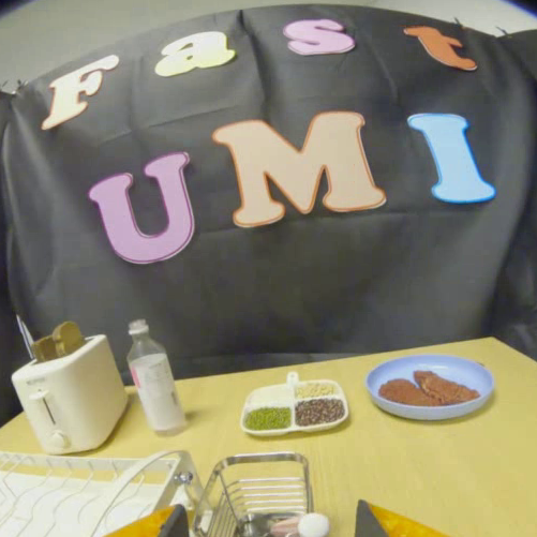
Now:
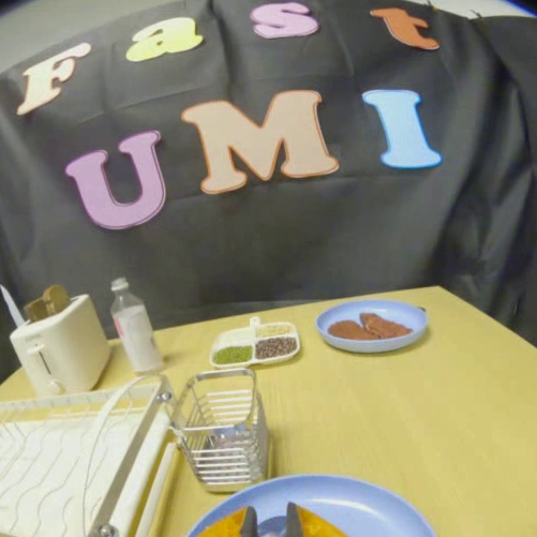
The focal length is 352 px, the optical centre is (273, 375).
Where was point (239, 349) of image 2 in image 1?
[276, 412]
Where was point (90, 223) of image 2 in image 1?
[113, 255]
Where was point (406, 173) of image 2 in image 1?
[458, 208]
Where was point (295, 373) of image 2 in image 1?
[343, 444]
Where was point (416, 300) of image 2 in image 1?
[474, 355]
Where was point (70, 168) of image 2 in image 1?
[93, 192]
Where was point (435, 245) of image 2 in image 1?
[491, 292]
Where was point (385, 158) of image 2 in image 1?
[435, 191]
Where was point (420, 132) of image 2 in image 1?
[471, 161]
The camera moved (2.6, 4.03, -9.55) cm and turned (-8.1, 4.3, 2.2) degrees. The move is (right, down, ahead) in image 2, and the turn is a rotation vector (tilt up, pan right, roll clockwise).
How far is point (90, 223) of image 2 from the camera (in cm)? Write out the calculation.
Same point in image 1: (113, 255)
Lens distortion: too large to triangulate
Estimated depth ≈ 83.0 cm
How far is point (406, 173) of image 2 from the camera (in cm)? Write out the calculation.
Same point in image 1: (458, 208)
Lens distortion: too large to triangulate
Estimated depth ≈ 72.6 cm
